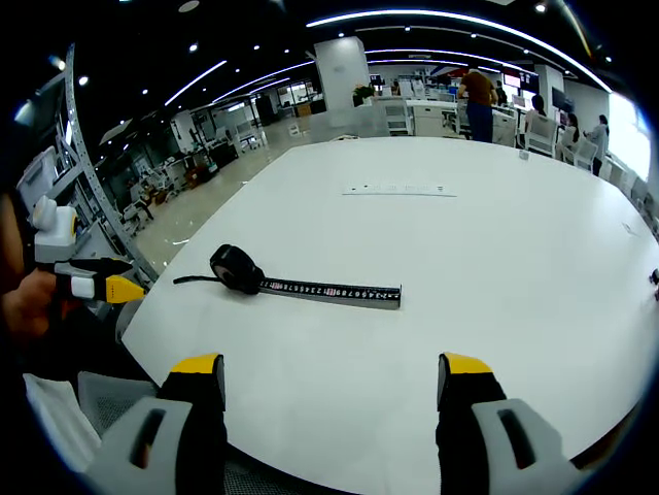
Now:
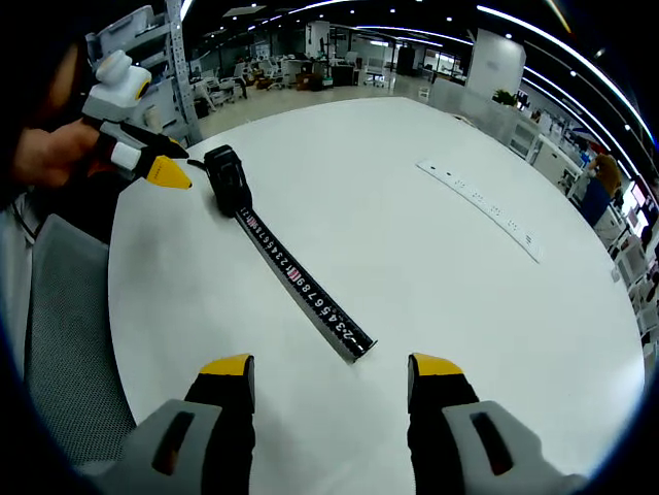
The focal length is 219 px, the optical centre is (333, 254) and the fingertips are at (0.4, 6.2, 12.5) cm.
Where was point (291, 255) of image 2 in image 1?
[321, 283]
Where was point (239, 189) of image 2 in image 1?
[253, 272]
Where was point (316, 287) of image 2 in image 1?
[349, 287]
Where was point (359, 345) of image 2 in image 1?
[394, 295]
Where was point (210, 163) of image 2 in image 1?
[222, 262]
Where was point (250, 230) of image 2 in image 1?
[280, 290]
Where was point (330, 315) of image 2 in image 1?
[368, 294]
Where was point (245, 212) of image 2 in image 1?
[265, 283]
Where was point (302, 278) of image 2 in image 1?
[337, 290]
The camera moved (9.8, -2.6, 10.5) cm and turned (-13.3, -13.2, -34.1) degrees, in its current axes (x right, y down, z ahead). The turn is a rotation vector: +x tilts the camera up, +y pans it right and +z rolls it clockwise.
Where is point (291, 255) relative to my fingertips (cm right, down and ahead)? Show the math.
Same point in image 1: (321, 283)
Lens distortion: small
With the camera's turn undone = (321, 283) rotated by (13.3, 13.2, 34.1) degrees = (370, 238)
Disparity in x = 370 - 291 = 79 px
Pixels from centre = 370 - 333 = 37 px
Depth = (focal length · move right - pixels from centre · move ahead) / disparity = (219 · 9.8 - 37 · 10.5) / 79 = (2146.2 - 388.5) / 79 = 1757.7 / 79 = 22.2 cm
Right of the camera = (x - centre x) · depth / focal length = (291 - 333) · 22.2 / 219 = -4.3 cm
Down from the camera = (y - centre y) · depth / focal length = (255 - 254) · 22.2 / 219 = 0.1 cm
From the fingertips = (right, down, depth) - fingertips = (-4.3, 0.1, 22.2) - (0.4, 6.2, 12.5) = (-4.7, -6.1, 9.7) cm
Between the fingers? no
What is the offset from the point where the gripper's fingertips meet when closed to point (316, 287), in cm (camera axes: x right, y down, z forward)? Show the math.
Same point in image 1: (349, 287)
Lens distortion: small
With the camera's turn undone = (349, 287) rotated by (13.3, 13.2, 34.1) degrees = (391, 257)
Disparity in x = 391 - 316 = 75 px
Pixels from centre = 391 - 333 = 58 px
Depth = (focal length · move right - pixels from centre · move ahead) / disparity = (219 · 9.8 - 58 · 10.5) / 75 = (2146.2 - 609) / 75 = 1537.2 / 75 = 20.5 cm
Right of the camera = (x - centre x) · depth / focal length = (316 - 333) · 20.5 / 219 = -1.6 cm
Down from the camera = (y - centre y) · depth / focal length = (287 - 254) · 20.5 / 219 = 3.1 cm
From the fingertips = (right, down, depth) - fingertips = (-1.6, 3.1, 20.5) - (0.4, 6.2, 12.5) = (-2.0, -3.1, 8.0) cm
Between the fingers? no
